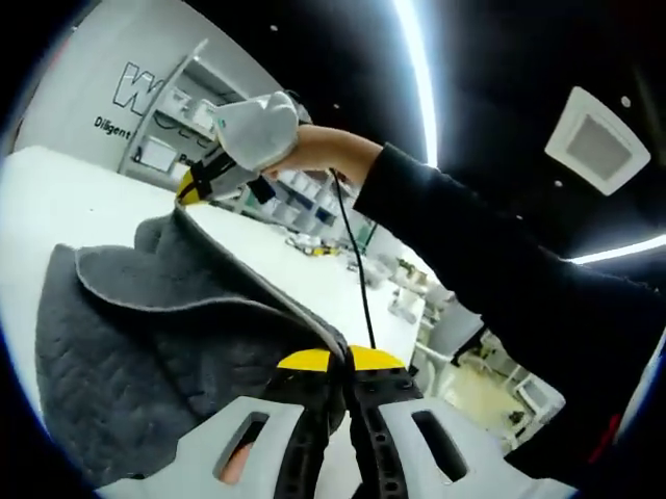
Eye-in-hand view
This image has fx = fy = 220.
### Along the viewing direction, how far away is the spot at pixel [339, 219]?
16.7 ft.

### Along the viewing direction, how far away is the spot at pixel [432, 156]?
9.3 ft.

### Along the viewing direction, how far away is the spot at pixel [332, 206]?
14.0 ft.

### Along the viewing direction, how far away is the spot at pixel [462, 135]?
7.9 ft.

